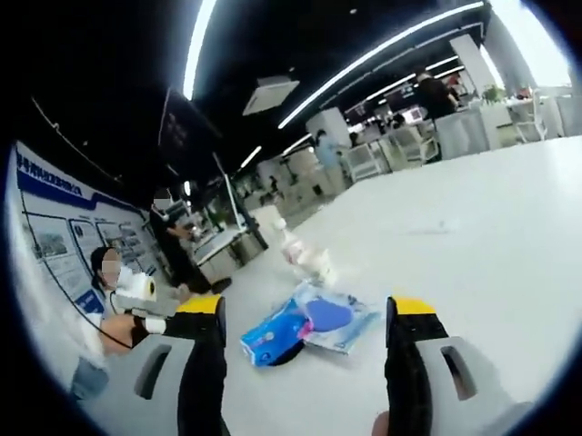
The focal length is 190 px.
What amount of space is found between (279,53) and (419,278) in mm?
3374

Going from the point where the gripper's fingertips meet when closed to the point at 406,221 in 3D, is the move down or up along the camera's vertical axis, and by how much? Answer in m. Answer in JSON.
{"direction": "up", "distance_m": 0.030}

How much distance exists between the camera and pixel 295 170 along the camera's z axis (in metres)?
5.219

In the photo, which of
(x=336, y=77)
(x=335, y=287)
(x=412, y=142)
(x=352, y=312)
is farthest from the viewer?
(x=336, y=77)

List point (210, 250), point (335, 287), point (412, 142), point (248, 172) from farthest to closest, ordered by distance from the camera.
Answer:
point (248, 172) → point (412, 142) → point (210, 250) → point (335, 287)

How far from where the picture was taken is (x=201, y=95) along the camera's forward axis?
92.32 inches

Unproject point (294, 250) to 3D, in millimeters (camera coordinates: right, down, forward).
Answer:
(-19, 91, 457)

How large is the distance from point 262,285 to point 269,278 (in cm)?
3.8

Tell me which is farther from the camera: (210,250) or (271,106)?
(271,106)

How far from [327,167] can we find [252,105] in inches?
77.04

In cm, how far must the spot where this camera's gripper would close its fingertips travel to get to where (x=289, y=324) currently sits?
21.8

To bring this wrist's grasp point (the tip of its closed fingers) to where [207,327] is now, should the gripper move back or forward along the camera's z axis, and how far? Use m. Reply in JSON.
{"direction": "back", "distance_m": 0.058}

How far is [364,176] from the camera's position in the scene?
3.087 m

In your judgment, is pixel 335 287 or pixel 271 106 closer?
pixel 335 287

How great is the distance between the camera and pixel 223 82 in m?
2.350

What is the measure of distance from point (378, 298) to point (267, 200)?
5094 millimetres

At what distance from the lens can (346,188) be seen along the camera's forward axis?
12.967 ft

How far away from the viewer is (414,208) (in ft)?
1.771

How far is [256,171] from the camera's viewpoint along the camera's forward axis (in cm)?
517.4

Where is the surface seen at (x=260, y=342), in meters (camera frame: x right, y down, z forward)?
(-0.074, 0.233, 0.281)

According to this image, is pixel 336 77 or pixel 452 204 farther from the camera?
pixel 336 77

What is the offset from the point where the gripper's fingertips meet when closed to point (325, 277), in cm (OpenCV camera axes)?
(4.1, 9.4, 29.3)

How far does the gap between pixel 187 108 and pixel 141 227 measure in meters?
5.086

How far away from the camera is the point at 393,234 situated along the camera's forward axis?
0.481 m

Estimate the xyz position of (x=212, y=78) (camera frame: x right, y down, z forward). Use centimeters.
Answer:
(-133.8, -199.7, 212.4)

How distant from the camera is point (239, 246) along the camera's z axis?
2213mm

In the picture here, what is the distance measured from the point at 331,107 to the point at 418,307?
574.3 cm
